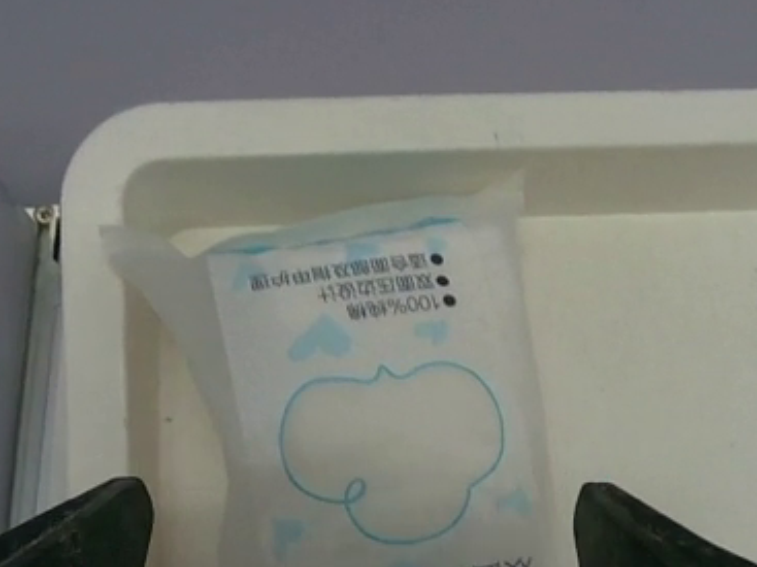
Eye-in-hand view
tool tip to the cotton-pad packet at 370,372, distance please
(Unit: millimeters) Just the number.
34
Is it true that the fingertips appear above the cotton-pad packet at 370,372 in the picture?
no
